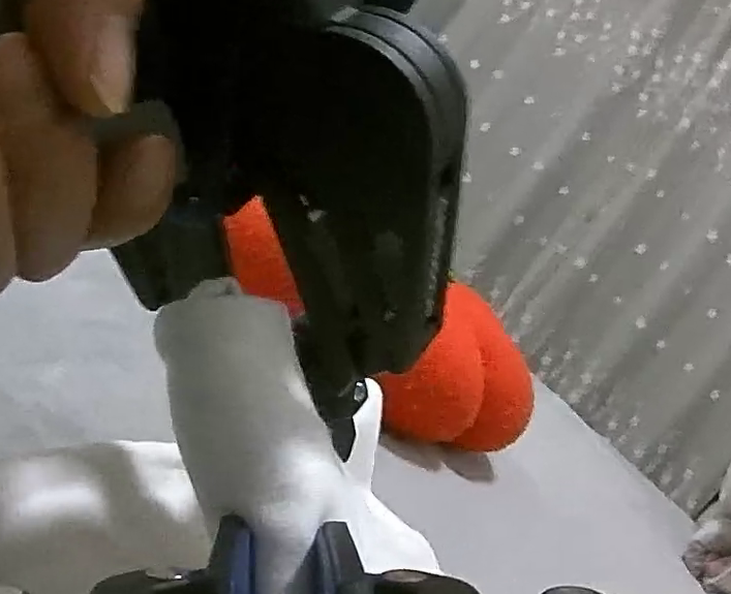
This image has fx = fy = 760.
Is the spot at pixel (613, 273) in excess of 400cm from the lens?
nope
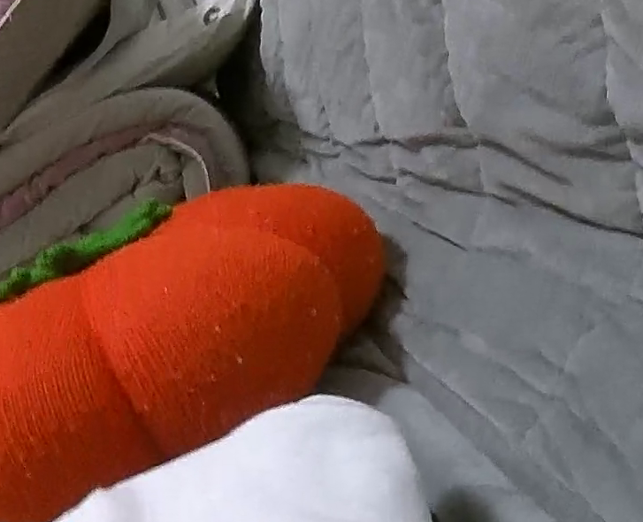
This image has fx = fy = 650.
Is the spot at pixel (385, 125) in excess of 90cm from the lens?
nope
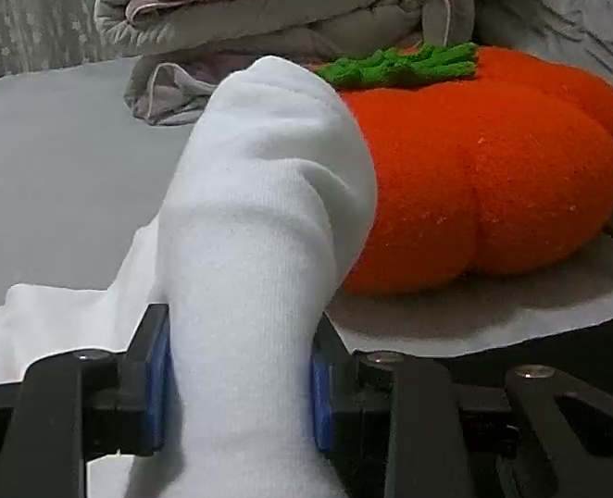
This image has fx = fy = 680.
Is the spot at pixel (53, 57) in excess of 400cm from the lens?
nope
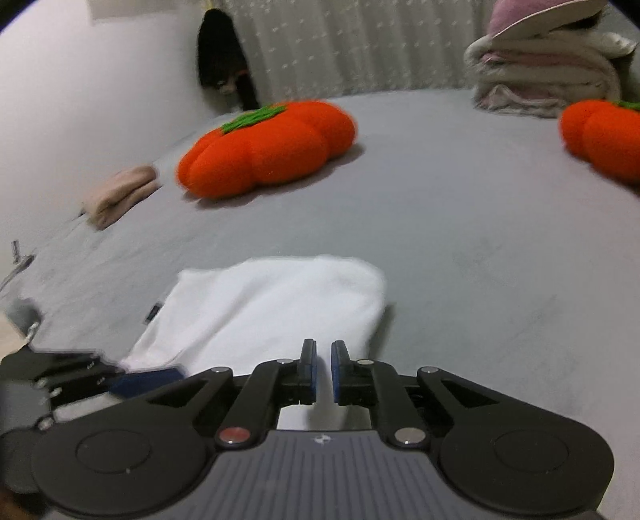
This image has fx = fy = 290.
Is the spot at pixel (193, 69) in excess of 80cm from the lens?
yep
